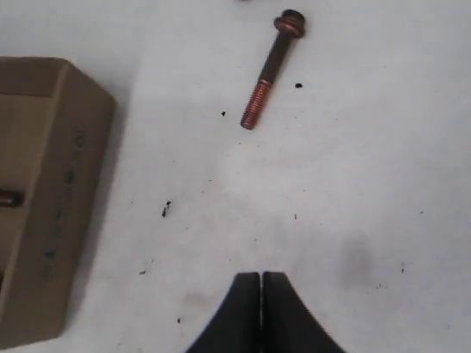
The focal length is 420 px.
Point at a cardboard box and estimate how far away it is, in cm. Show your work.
Position in the image: (62, 190)
Opposite edges: (48, 57), (48, 339)
Apparent size = 339 - 57 = 282 px
Real size ~ 17.1 cm
Distance = focal length * real size / apparent size = 420 * 17.1 / 282 = 25.5 cm
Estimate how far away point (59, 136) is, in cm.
25.0
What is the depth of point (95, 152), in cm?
28.2
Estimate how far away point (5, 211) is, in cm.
29.3
